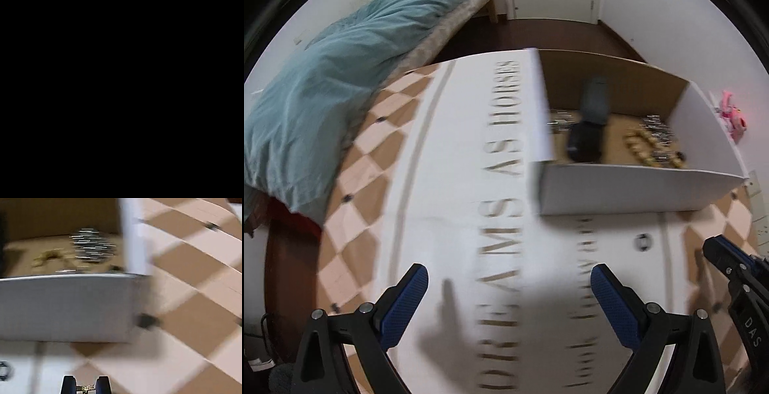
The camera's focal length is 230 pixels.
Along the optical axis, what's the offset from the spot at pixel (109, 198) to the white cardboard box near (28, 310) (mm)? -70 mm
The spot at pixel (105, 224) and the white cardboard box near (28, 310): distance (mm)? 124 mm
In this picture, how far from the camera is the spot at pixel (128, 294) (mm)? 107 mm
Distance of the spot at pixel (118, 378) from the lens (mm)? 140 mm
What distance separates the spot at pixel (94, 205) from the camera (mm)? 193 mm
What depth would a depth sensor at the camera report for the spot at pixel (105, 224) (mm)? 210 mm
